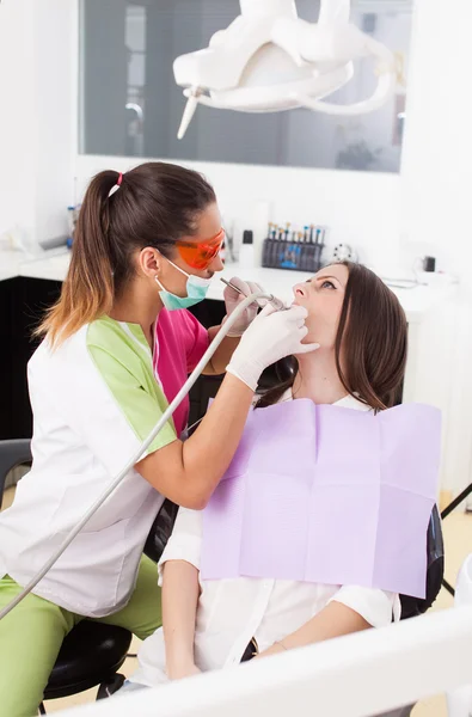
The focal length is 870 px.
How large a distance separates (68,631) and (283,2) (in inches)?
41.3

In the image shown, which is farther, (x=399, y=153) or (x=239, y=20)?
(x=399, y=153)

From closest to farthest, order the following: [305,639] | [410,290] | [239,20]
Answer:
[305,639]
[239,20]
[410,290]

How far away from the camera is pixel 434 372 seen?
9.36 feet

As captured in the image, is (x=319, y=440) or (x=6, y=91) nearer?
(x=319, y=440)

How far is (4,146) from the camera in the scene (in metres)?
3.09

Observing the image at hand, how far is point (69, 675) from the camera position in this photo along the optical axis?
134cm

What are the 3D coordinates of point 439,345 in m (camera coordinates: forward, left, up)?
(2.83, -0.66, 0.04)

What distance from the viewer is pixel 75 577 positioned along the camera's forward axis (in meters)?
1.36

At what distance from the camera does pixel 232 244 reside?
314 cm

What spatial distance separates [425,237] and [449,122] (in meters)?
0.37

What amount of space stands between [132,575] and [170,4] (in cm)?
241

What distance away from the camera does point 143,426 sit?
1.23m

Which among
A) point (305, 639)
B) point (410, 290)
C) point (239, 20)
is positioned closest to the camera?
point (305, 639)

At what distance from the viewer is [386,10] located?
2885 mm

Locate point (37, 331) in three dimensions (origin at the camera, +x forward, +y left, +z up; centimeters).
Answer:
(136, 31, 4)

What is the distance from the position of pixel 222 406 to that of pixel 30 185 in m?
2.17

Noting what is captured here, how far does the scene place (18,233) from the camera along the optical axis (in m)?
3.15

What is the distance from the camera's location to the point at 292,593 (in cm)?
125

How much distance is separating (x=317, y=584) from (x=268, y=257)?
74.5 inches

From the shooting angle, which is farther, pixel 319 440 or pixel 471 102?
pixel 471 102

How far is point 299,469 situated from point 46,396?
0.40 meters

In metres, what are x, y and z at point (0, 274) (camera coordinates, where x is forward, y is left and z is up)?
(2.81, 0.76, 0.27)
